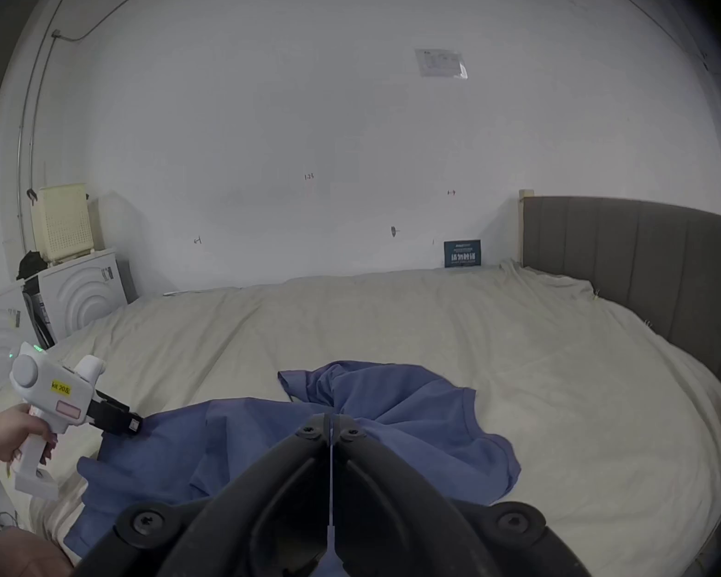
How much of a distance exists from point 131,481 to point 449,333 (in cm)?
61.2

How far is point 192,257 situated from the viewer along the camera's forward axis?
119.9cm

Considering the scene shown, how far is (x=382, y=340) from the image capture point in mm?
537

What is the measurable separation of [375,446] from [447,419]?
0.269 metres

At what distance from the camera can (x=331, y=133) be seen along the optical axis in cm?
101.7

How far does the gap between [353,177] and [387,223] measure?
24.8cm

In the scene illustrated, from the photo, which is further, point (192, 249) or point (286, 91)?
point (192, 249)

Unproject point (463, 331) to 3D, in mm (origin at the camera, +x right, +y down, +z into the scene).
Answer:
(222, 89, 529)

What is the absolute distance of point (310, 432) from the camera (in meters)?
0.087

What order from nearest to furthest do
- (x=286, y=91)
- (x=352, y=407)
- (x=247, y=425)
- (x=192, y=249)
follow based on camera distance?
(x=247, y=425)
(x=352, y=407)
(x=286, y=91)
(x=192, y=249)

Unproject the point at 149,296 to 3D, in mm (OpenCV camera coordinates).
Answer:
(-1184, 31, 1153)

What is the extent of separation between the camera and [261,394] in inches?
15.33

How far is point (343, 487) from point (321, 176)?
1.156 m

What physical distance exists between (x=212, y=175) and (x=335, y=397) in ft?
4.027

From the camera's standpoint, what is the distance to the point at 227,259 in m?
1.195

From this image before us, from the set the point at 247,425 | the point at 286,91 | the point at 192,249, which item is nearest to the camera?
the point at 247,425

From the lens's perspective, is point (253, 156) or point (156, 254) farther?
point (156, 254)

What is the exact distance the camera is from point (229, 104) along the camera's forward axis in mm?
968

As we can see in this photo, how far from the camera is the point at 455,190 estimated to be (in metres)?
1.066

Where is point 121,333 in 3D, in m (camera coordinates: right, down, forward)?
(-0.847, 0.151, 0.657)

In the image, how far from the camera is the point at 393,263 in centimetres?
116.9

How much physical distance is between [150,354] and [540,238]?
132.1 centimetres
